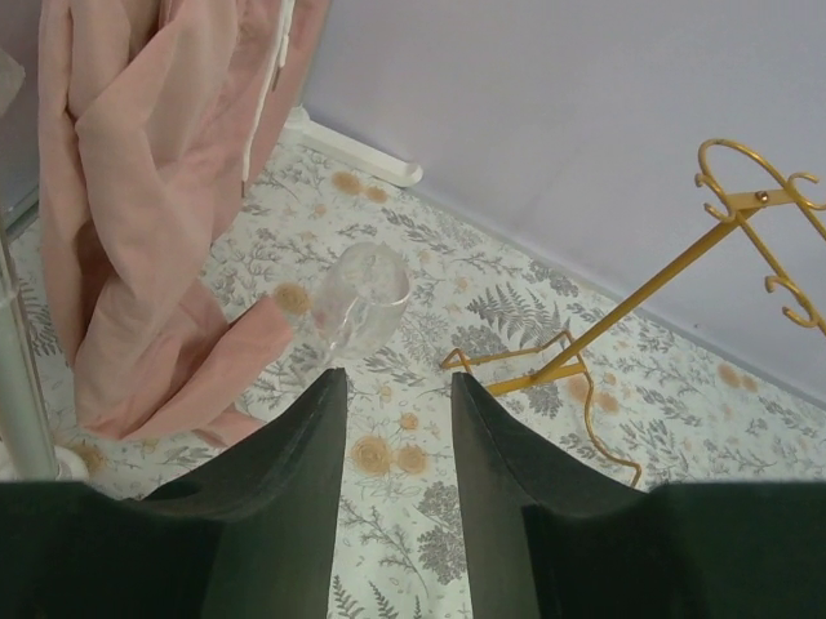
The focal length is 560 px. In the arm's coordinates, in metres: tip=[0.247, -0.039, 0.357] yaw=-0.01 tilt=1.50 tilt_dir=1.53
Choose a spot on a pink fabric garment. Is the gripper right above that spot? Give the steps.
Pink fabric garment: pixel (154, 65)
Spot straight below the gripper: (233, 593)
Error right in the picture: about -0.088 m
Error up in the picture: about 0.101 m
Picture right, in the arm's axes = (cos(yaw), sin(yaw)) = (cos(-0.01), sin(-0.01)) = (1.000, -0.010)
Picture up, in the arm's axes = (-sin(yaw), cos(yaw)) = (0.010, 1.000)
Move = error right * picture right + error up * picture up = -0.088 * (1.000, -0.010) + 0.101 * (0.010, 1.000) = (-0.087, 0.102) m
Goal = tip + move = (0.247, -0.039) + (-0.087, 0.102) = (0.160, 0.063) m
Distance to move = sqrt((-0.087)^2 + 0.102^2) = 0.134 m
Lined up (within 0.02 m)? 0.134 >= 0.02, so no
